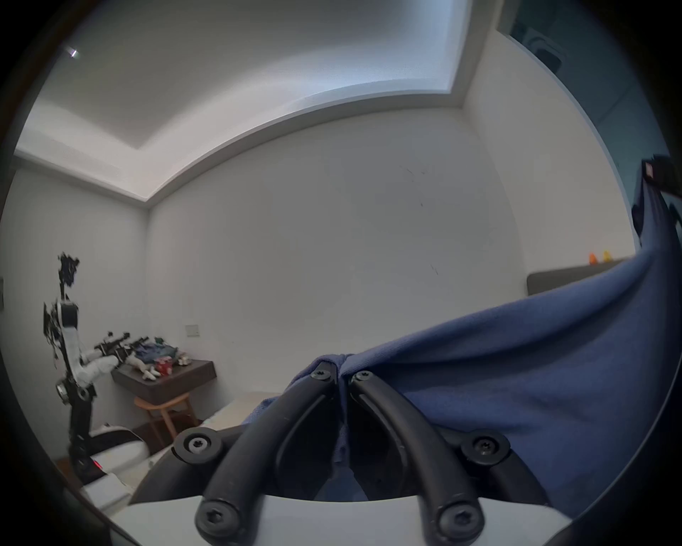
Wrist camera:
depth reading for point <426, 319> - 105 cm
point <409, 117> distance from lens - 115 cm
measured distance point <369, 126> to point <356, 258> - 99 cm
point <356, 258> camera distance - 115 cm
